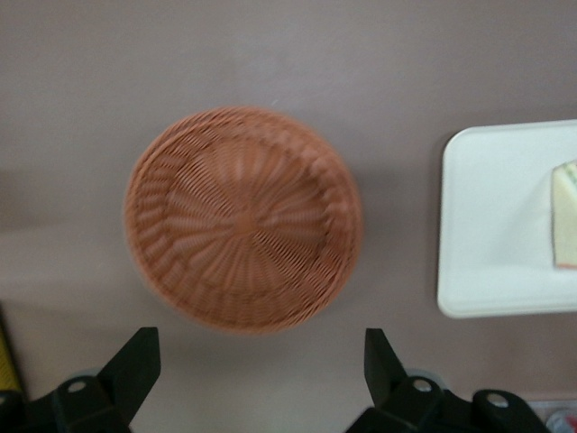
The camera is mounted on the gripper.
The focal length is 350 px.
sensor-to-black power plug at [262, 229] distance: Black power plug not visible.
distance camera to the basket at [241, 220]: 0.476 meters.
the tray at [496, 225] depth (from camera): 0.475 meters.
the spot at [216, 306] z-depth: 0.487 meters.
